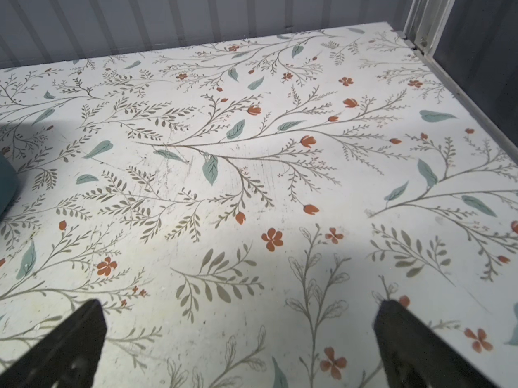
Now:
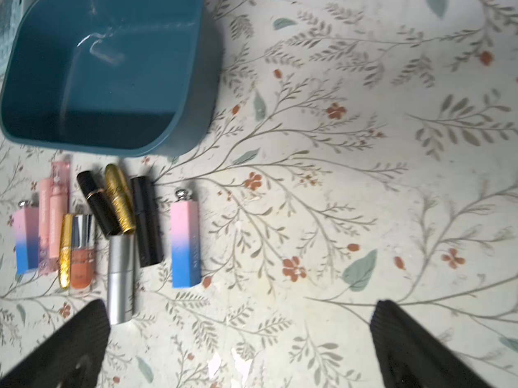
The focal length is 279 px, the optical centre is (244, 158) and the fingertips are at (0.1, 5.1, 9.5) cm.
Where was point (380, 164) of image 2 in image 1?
[134, 331]
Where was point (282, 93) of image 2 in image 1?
[59, 245]
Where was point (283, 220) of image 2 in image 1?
out of view
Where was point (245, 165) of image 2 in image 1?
out of view
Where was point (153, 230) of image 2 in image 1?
out of view
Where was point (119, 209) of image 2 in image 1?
out of view
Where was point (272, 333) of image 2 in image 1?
out of view
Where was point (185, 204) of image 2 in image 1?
out of view
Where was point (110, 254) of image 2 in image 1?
out of view
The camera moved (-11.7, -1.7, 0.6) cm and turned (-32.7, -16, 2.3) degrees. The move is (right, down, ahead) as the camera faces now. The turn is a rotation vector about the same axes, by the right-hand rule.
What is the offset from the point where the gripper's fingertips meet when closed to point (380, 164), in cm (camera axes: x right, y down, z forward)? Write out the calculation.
Same point in image 1: (134, 331)
Lens distortion: small
Without the rotation = (134, 331) rotated by (32.7, 16, -2.3) degrees = (231, 151)
Disparity in x = 231 - 380 = -149 px
Pixels from centre = 231 - 244 = -13 px
Depth = (focal length * move right - pixels from centre * move ahead) / disparity = (279 * (-11.7) - (-13) * 0.6) / (-149) = (-3264.3 - (-7.8)) / (-149) = -3256.5 / (-149) = 21.9 cm
Right of the camera = (x - centre x) * depth / focal length = (380 - 244) * 21.9 / 279 = 10.7 cm
Down from the camera = (y - centre y) * depth / focal length = (164 - 158) * 21.9 / 279 = 0.5 cm
Offset = (right, down, depth) - fingertips = (10.7, 0.5, 21.9) - (0.1, 5.1, 9.5) = (10.6, -4.6, 12.4) cm
Between the fingers? no
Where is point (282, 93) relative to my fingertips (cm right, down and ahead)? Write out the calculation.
Same point in image 1: (59, 245)
Lens distortion: small
Without the rotation = (59, 245) rotated by (32.7, 16, -2.3) degrees = (159, 85)
Disparity in x = 159 - 282 = -123 px
Pixels from centre = 159 - 244 = -85 px
Depth = (focal length * move right - pixels from centre * move ahead) / disparity = (279 * (-11.7) - (-85) * 0.6) / (-123) = (-3264.3 - (-51)) / (-123) = -3213.3 / (-123) = 26.1 cm
Right of the camera ~ 3.6 cm
Down from the camera ~ -5.7 cm
Offset = (right, down, depth) - fingertips = (3.6, -5.7, 26.1) - (0.1, 5.1, 9.5) = (3.5, -10.8, 16.6) cm
Between the fingers? no
